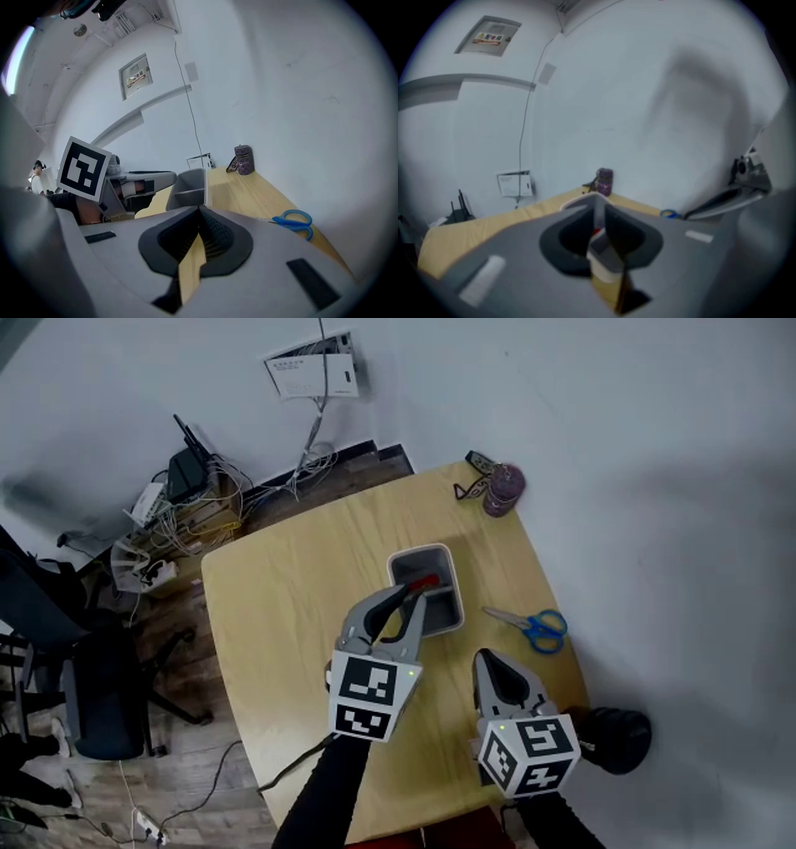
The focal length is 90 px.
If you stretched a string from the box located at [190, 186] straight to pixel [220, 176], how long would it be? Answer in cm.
It comes to 13.6 centimeters.
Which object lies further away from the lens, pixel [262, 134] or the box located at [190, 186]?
I'd go with the box located at [190, 186].
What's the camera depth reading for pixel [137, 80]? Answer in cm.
It's roughly 85.1 centimeters from the lens.
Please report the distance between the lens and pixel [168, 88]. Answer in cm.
I'd estimate 85.7 centimeters.
